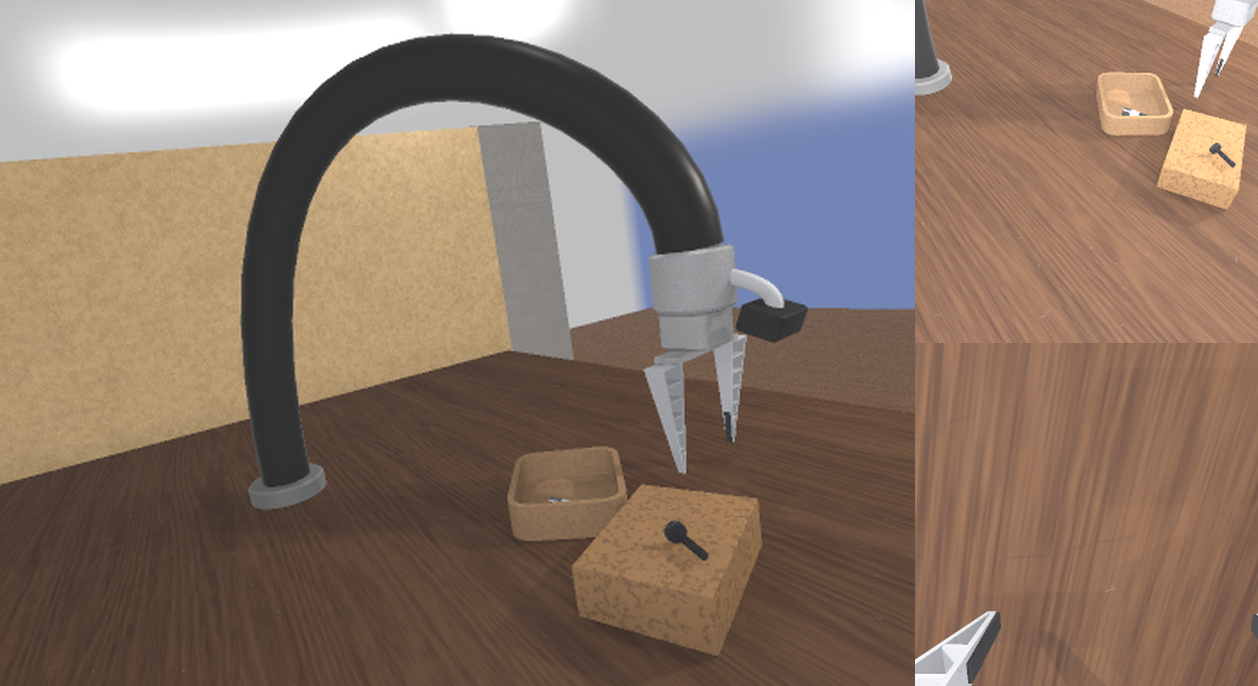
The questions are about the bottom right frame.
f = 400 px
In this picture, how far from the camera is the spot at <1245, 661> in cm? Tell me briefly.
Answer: Its depth is about 15.2 centimetres.
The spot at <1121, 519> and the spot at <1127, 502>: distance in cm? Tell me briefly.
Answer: That's roughly 0.6 centimetres.
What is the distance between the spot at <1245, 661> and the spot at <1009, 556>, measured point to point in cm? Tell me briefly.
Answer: About 10.3 centimetres.
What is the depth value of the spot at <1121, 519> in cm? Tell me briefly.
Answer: Roughly 14.1 centimetres.
